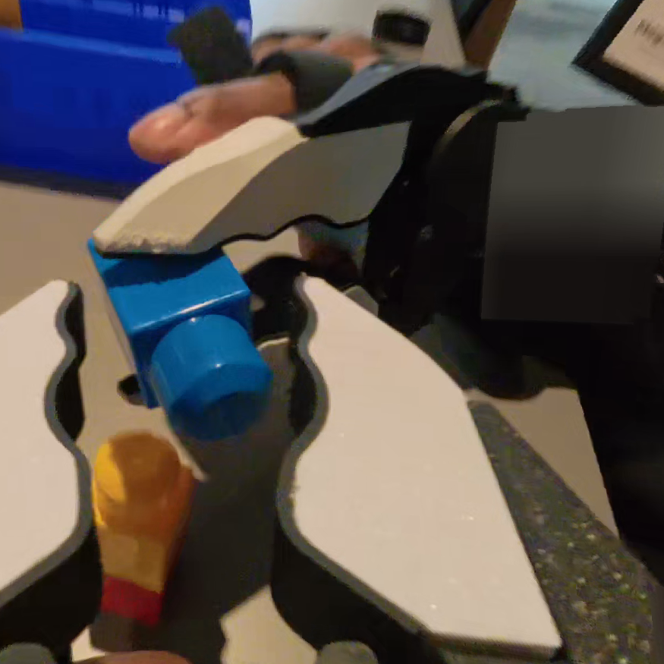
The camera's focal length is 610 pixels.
Out of the yellow block at (x=143, y=503) and the blue block at (x=188, y=338), which one is the farther away? Reply in plain English. Comparing the blue block at (x=188, y=338) and the yellow block at (x=143, y=503), the more distant object is the yellow block.
Is the gap between the camera and the red block at (x=131, y=602) smaller than 40 cm? Yes
How far from the camera would you say the blue bin at (x=14, y=101) is? Reply in plain English. Judging by eye, the blue bin at (x=14, y=101) is 37.2 cm from the camera.
Depth ordering question: the point at (x=518, y=663) in front of the point at (x=165, y=309) relative to the camera? Yes
